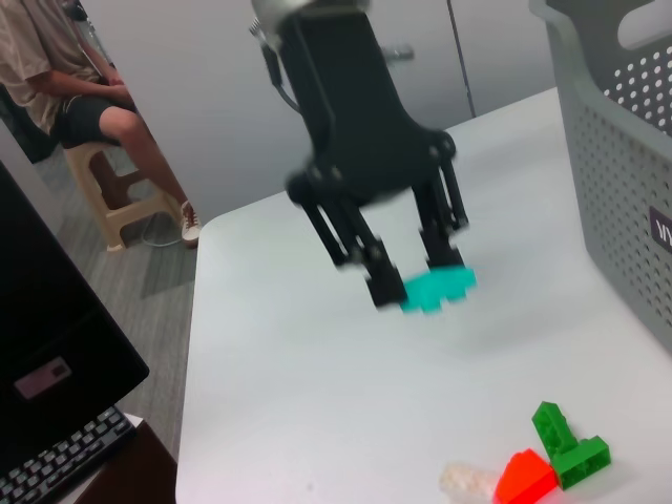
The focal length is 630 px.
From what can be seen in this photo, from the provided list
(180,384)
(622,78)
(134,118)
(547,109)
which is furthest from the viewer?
(134,118)

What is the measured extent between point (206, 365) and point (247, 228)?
0.678 feet

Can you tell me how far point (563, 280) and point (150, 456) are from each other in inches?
22.75

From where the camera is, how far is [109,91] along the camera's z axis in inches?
86.11

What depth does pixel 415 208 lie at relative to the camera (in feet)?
2.019

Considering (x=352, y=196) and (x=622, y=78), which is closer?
(x=352, y=196)

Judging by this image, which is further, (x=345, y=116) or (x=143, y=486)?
(x=143, y=486)

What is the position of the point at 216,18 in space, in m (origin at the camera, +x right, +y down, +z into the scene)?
(-0.141, -0.266, 0.719)

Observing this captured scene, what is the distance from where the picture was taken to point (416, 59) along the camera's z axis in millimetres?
746

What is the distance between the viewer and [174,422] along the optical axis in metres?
1.532

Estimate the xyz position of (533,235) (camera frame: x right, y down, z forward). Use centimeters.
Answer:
(15.7, -1.6, 52.3)

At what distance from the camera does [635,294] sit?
39.6 cm

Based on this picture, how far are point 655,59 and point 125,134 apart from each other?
1928 mm

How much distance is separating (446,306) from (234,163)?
16.78 inches

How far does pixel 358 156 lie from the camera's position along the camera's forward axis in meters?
0.345

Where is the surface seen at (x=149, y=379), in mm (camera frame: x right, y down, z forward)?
(-511, 329, 1694)

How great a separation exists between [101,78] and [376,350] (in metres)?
2.120

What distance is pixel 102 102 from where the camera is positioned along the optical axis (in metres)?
2.155

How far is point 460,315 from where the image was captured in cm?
47.7

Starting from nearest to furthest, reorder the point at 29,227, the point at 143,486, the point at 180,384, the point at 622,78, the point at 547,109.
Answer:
the point at 622,78 < the point at 29,227 < the point at 547,109 < the point at 143,486 < the point at 180,384

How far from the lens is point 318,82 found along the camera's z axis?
0.346 m

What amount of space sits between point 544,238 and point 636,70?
0.459 feet

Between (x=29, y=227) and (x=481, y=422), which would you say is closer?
(x=481, y=422)
